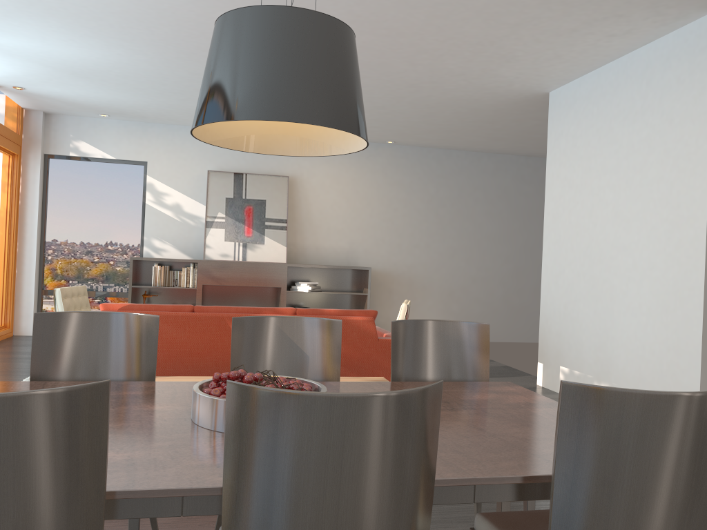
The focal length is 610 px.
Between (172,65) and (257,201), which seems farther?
(257,201)

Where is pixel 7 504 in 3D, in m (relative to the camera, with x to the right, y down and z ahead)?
(-0.61, 0.44, 1.09)

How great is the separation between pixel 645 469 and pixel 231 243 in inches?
315

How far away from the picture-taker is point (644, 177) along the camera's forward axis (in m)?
5.06

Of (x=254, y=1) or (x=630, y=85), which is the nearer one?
(x=254, y=1)

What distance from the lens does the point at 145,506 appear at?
1339 mm

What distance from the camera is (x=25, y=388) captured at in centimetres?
221

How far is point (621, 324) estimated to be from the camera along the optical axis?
526cm

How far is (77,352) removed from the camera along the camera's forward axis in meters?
2.52

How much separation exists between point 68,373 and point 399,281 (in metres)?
7.61

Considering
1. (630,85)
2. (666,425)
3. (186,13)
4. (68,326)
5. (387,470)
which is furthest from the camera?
(630,85)

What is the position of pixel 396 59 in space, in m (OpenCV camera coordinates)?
(0.41, -1.88, 5.76)

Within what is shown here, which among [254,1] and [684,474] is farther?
[254,1]

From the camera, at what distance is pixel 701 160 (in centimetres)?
446

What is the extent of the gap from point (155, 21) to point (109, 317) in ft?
11.1

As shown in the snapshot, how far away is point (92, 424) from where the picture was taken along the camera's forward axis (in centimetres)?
118

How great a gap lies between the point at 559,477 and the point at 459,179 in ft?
29.3

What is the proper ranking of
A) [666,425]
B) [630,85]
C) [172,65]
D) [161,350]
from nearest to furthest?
[666,425], [161,350], [630,85], [172,65]

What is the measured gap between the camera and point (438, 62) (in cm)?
578

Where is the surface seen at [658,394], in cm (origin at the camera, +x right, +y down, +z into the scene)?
(67, 30, 134)

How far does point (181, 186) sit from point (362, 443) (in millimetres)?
8449

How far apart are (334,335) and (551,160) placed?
4.60 meters

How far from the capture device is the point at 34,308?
8589 millimetres
